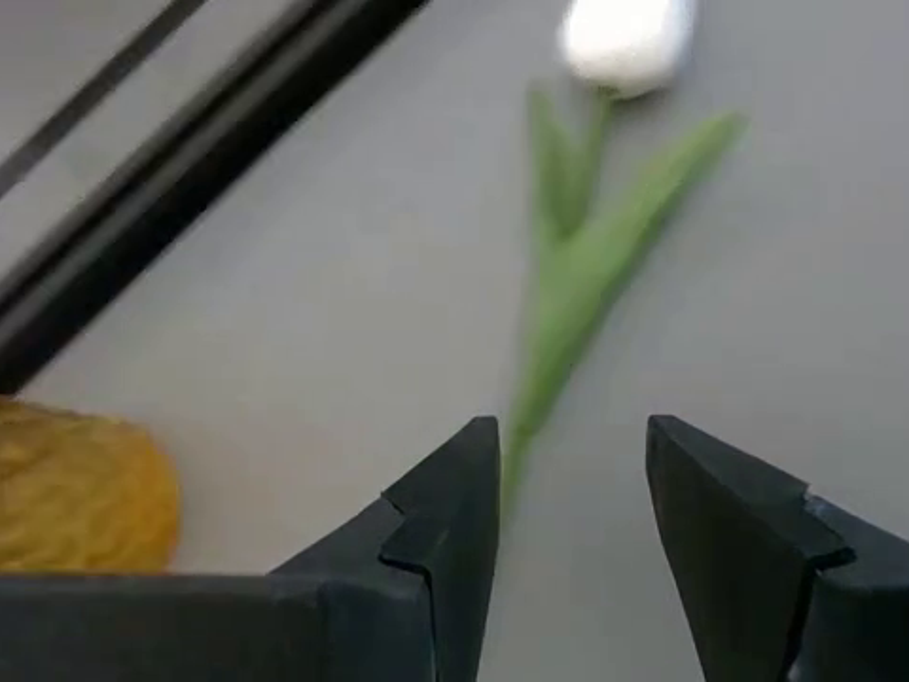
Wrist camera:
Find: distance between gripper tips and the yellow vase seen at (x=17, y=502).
12.7 centimeters
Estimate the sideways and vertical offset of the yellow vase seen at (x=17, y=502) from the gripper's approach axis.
left: 12.3 centimeters / down: 2.5 centimeters
